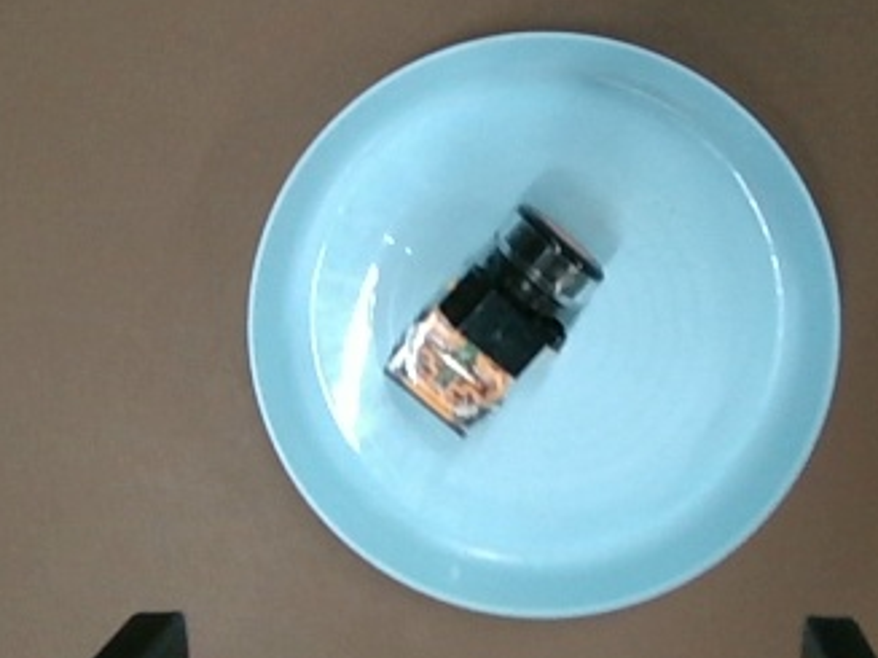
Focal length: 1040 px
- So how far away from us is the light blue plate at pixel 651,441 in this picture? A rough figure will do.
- ~0.35 metres
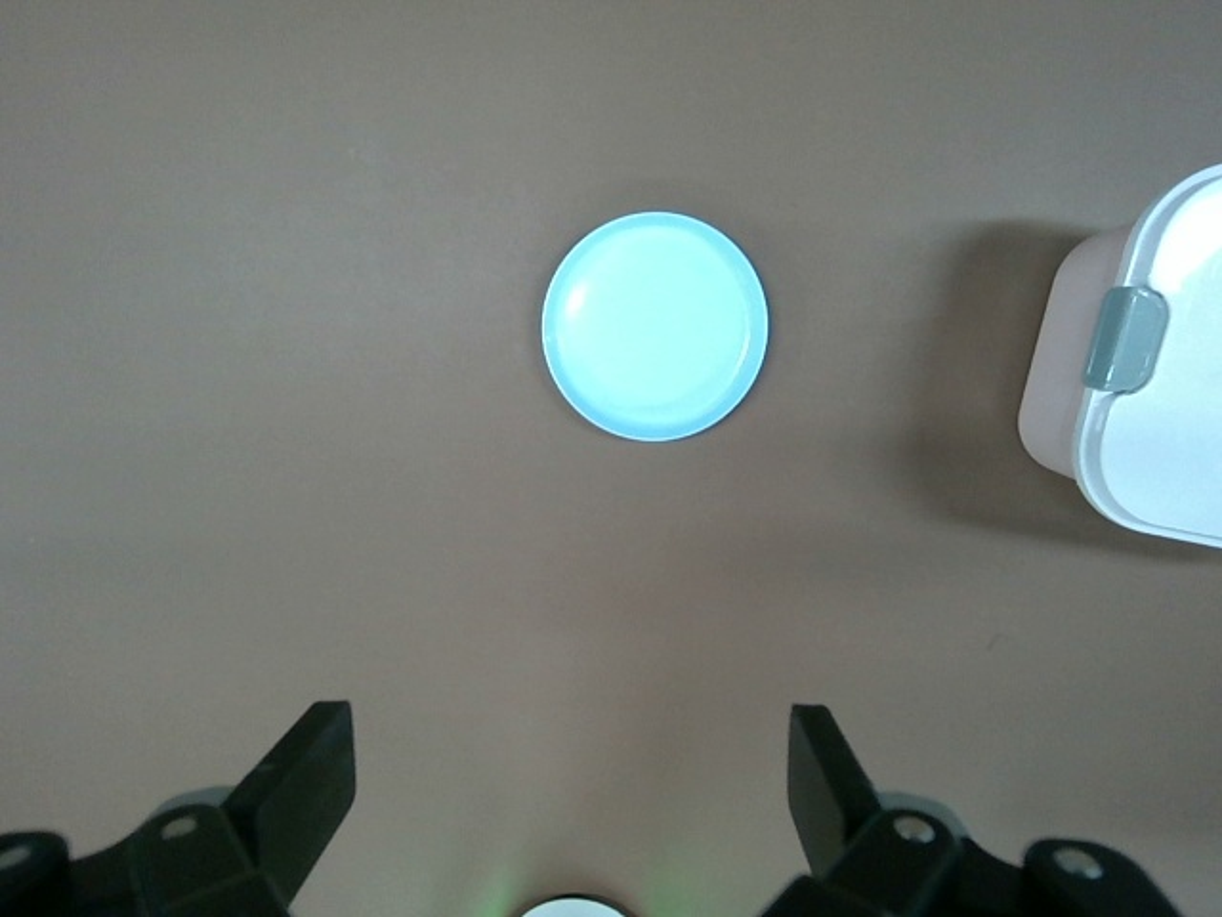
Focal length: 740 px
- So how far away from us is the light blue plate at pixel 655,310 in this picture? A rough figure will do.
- ~0.62 metres
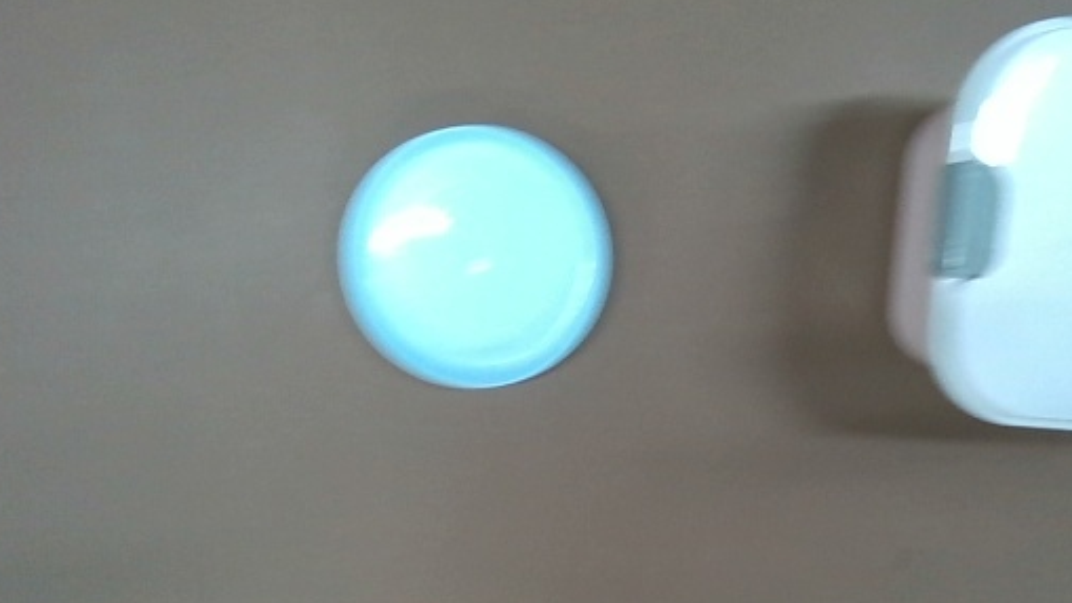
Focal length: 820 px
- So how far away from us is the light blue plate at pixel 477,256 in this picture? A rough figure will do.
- ~0.60 metres
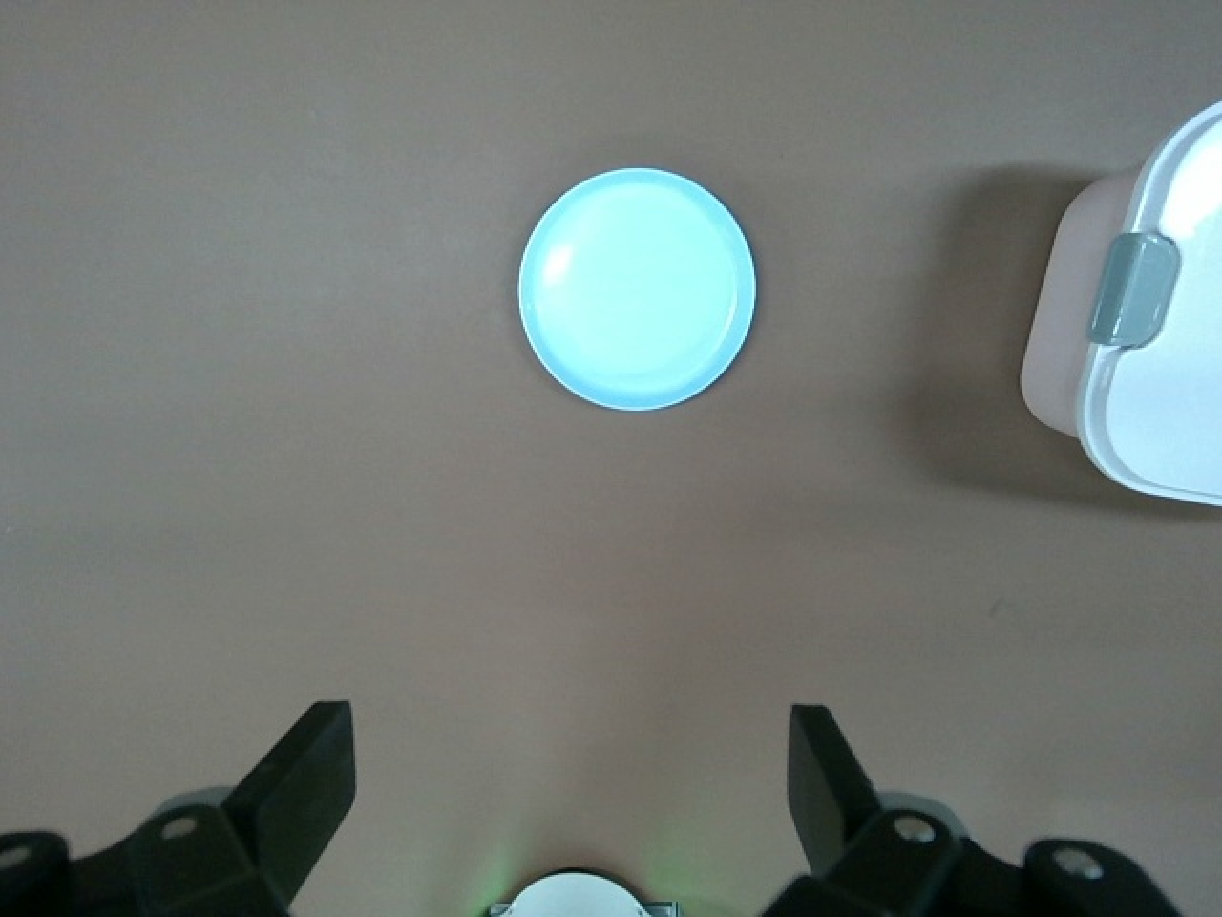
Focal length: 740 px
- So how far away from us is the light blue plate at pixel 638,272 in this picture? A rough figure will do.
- ~0.59 metres
